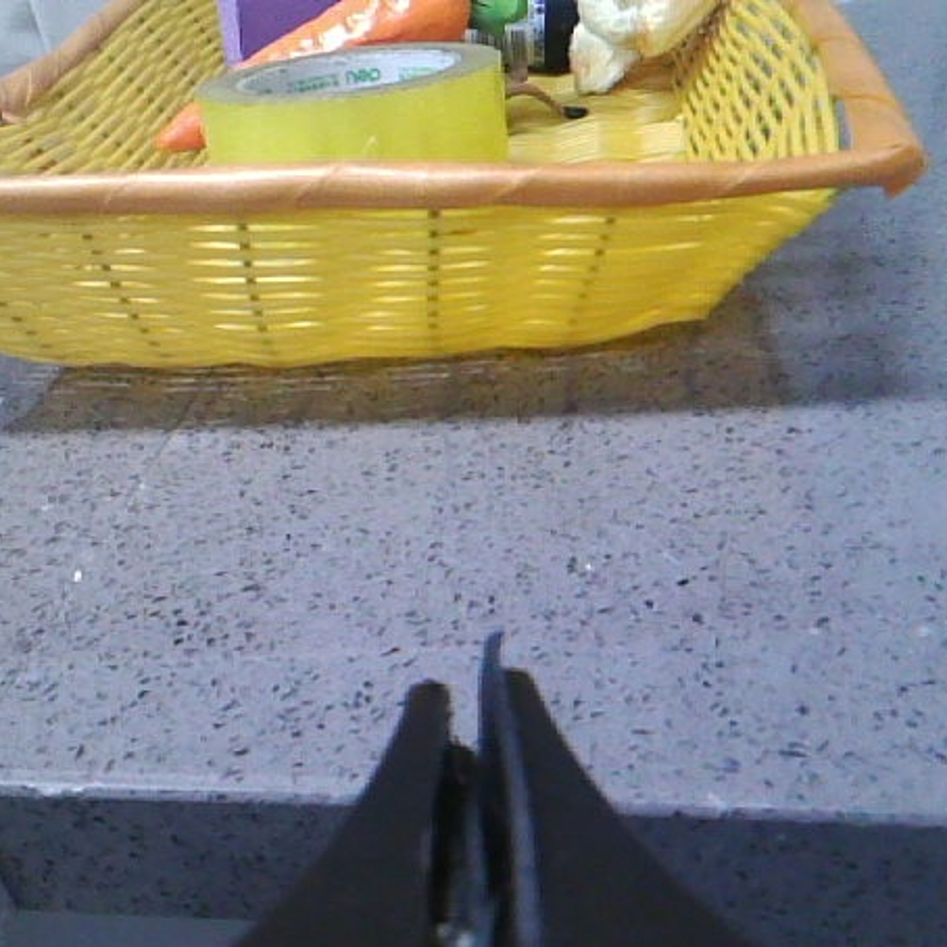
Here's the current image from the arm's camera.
**How far is the yellow basket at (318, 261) from me, looking through this camera?**
approx. 10.1 inches

**does the gripper's pointing line pass within 2 inches of the yellow tape roll
Answer yes or no.**
no

**alignment move for the yellow basket?**
left 1.5 inches, up 1.2 inches

**If the gripper moves 4 inches in the direction it points, is it still short of the yellow tape roll, or not? Answer yes or no.**
yes

